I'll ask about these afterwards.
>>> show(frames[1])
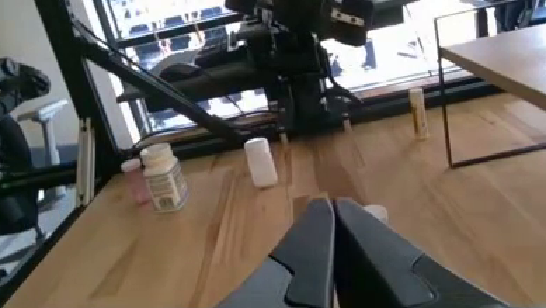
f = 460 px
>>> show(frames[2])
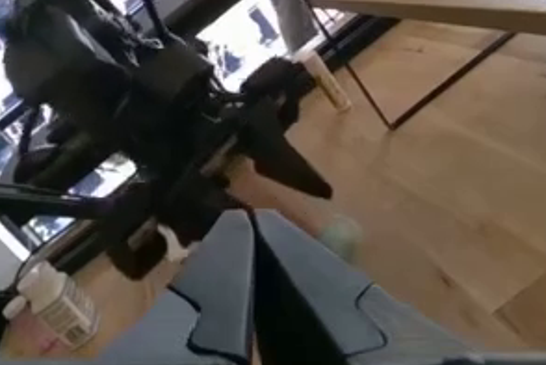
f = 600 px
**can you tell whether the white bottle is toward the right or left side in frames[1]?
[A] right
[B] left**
[B]

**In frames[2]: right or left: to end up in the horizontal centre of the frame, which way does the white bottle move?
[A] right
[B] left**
[A]

